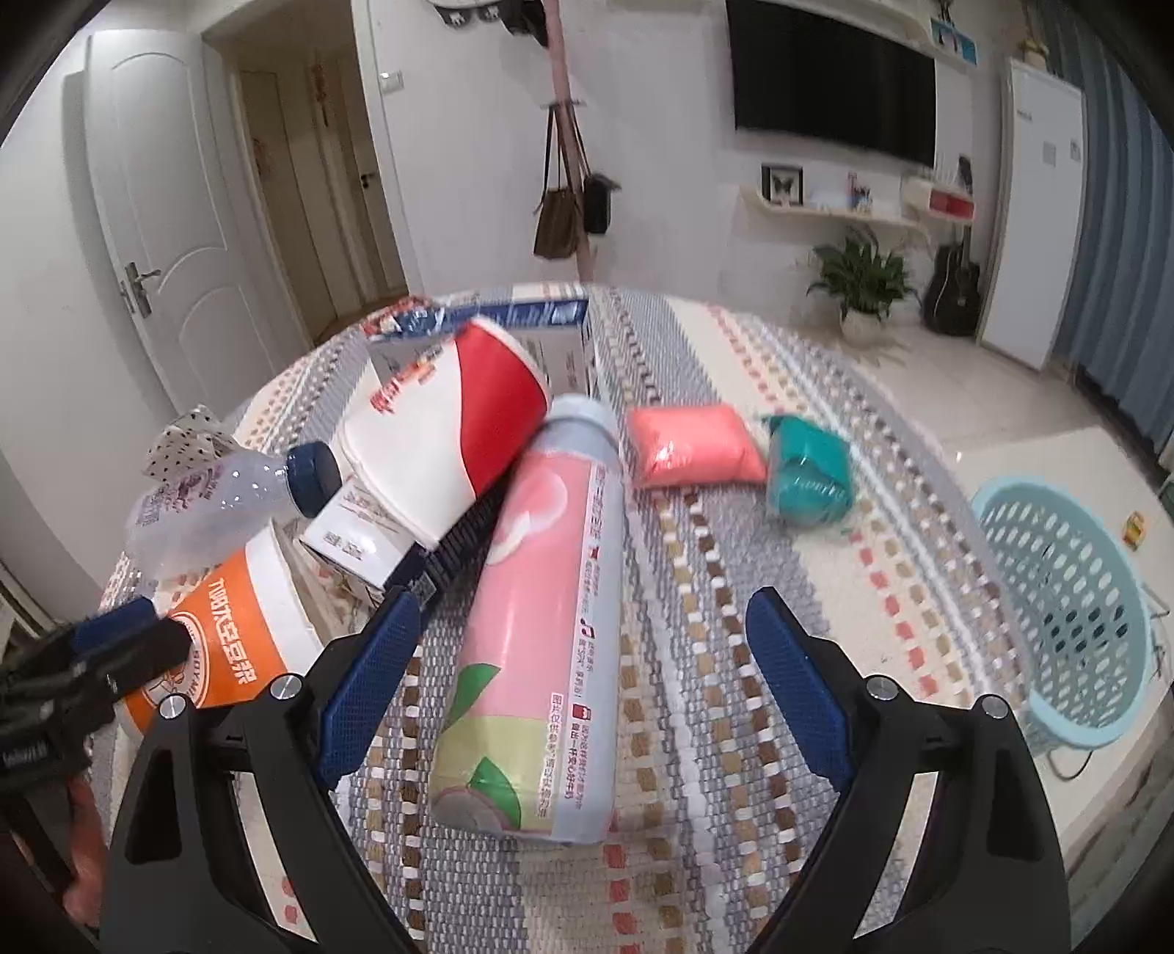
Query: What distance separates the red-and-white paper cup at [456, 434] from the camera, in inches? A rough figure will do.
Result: Looks like 6 inches.
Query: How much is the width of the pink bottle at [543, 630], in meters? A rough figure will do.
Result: Maybe 0.04 meters.
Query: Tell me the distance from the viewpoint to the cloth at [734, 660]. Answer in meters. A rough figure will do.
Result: The depth is 0.15 meters.
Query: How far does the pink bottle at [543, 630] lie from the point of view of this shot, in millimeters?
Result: Estimated at 114 millimeters.
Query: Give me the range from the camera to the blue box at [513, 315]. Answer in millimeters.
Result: Approximately 238 millimeters.
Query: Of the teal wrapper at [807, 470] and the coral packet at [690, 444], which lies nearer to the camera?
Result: That would be the teal wrapper.
